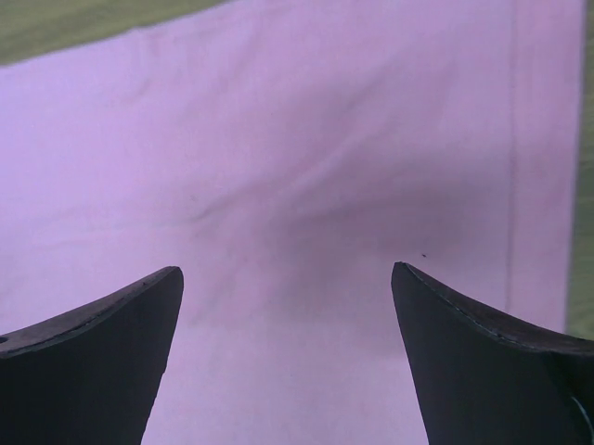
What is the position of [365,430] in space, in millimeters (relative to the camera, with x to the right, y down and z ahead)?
(38, 118, 209)

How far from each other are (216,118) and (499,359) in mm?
164

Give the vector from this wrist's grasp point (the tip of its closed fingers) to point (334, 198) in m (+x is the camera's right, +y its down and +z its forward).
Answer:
(0.023, -0.032, 0.033)

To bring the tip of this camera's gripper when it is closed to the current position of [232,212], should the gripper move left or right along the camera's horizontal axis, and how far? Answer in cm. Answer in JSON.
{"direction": "left", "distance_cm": 3.1}

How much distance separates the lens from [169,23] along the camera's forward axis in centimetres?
18.3

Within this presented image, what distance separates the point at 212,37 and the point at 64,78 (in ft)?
0.31

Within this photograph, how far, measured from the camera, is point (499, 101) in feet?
0.51

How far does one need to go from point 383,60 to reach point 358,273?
10.2 cm

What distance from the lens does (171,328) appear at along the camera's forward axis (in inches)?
5.32

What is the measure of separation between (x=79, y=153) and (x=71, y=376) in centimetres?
17.6

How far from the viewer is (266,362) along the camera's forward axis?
0.21 m

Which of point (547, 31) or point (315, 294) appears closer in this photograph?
point (547, 31)

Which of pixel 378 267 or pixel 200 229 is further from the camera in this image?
pixel 200 229

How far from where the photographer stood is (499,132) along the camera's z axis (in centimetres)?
15.7

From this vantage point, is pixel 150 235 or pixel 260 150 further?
pixel 150 235

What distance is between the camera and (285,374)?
214 mm

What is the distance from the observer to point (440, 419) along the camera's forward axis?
10.0 cm

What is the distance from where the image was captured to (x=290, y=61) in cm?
17.2

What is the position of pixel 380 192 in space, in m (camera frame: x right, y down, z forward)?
(0.039, -0.016, 0.176)

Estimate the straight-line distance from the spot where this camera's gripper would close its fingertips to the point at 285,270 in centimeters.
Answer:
4.9

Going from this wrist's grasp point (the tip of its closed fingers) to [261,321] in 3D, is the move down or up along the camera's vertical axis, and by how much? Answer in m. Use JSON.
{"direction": "down", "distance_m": 0.036}

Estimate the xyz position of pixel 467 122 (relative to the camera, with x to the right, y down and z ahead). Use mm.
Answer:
(74, -45, 160)

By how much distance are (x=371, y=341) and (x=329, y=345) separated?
2.3cm

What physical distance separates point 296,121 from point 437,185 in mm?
73

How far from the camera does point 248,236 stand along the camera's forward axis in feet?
0.65
